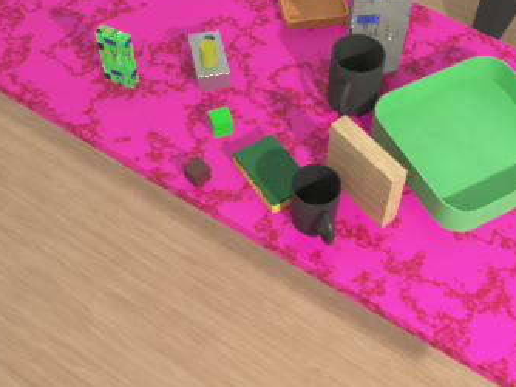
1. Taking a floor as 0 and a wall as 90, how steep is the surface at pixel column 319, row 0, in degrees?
1
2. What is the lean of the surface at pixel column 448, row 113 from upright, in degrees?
90
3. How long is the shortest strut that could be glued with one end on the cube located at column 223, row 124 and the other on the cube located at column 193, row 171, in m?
0.06
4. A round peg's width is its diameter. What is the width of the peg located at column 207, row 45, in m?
0.03
